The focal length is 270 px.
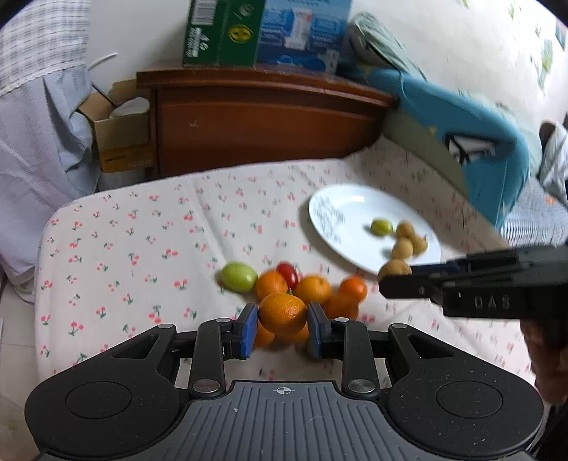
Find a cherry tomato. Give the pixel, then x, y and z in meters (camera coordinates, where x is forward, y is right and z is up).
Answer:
(288, 274), at (0.263, 0.004, -0.029)

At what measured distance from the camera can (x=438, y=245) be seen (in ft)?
1.15

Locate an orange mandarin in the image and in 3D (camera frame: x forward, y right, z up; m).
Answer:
(283, 313), at (0.141, -0.001, -0.037)

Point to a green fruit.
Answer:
[238,276]

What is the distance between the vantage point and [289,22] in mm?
482

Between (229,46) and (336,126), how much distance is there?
0.26m

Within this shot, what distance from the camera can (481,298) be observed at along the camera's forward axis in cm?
10.7

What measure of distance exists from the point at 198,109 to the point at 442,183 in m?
0.43

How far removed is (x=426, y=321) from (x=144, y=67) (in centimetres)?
89.7

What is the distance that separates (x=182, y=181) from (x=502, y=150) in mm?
494

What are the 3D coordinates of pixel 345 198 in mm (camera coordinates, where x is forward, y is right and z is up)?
(410, 96, 74)

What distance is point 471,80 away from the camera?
0.84 m

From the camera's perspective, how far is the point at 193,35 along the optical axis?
0.926 feet

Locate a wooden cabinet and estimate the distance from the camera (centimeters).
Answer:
(262, 120), 42.8 centimeters

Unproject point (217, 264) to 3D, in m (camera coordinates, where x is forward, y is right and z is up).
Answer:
(0.273, -0.071, -0.021)

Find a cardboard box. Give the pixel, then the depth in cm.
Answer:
(117, 138), 45.1 cm

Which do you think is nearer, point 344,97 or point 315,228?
point 315,228

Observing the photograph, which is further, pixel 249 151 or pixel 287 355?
pixel 249 151

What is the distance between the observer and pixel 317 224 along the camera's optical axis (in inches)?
13.06

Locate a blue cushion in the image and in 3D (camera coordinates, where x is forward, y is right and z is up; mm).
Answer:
[472, 141], at (329, 305, 169)

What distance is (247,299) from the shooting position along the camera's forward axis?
24.6 cm

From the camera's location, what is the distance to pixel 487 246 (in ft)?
1.13

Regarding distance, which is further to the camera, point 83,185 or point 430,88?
point 83,185
